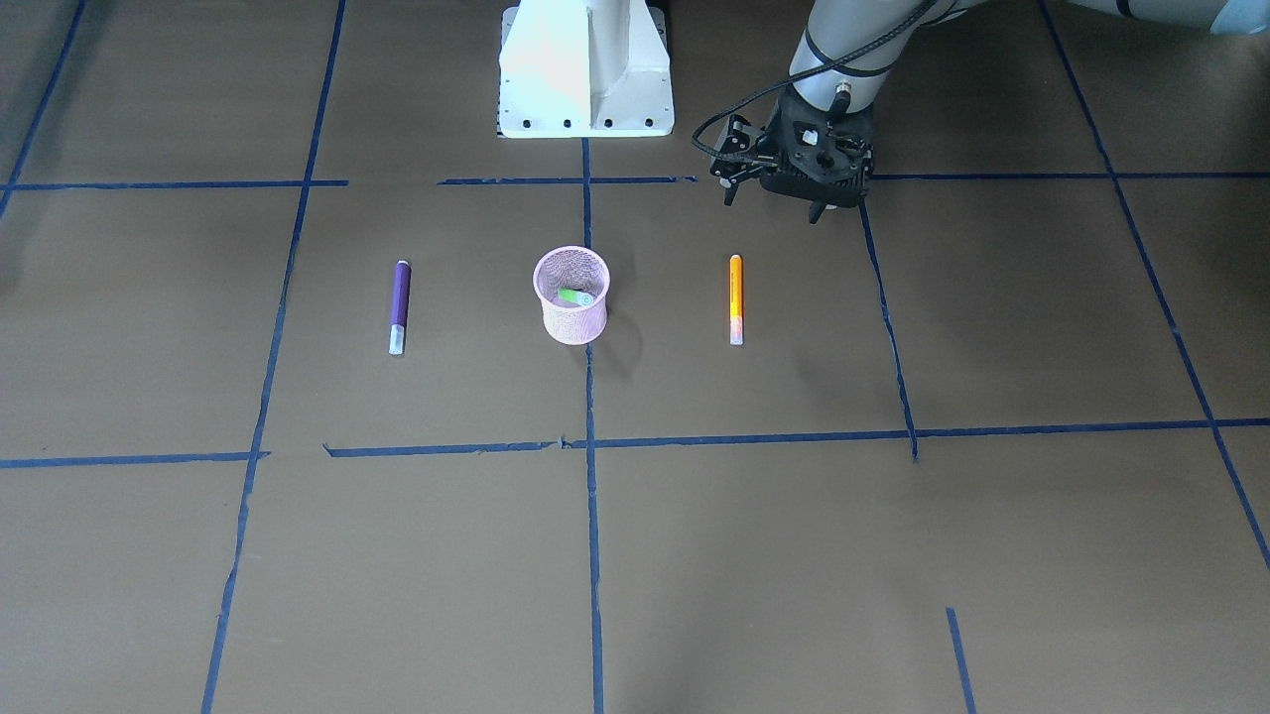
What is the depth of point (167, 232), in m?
0.926
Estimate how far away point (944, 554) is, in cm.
80.1
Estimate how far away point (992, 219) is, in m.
1.007
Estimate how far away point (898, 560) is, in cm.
79.1
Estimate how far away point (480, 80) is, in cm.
106.6
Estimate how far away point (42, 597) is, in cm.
73.7
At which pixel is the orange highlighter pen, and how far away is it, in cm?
(736, 263), 94.1 cm
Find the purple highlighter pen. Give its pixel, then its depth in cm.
(401, 287), 90.1 cm
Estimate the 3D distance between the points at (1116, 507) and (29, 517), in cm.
126.8
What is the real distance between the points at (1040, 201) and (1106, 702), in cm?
67.3
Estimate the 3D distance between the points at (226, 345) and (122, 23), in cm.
62.6
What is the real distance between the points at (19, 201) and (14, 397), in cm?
29.8
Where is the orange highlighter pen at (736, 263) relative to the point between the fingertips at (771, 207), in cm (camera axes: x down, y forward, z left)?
2.7, 21.9, 0.5
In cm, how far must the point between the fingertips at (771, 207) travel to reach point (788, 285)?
23.2
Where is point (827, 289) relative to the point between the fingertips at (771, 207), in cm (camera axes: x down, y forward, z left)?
6.2, 21.8, -12.0
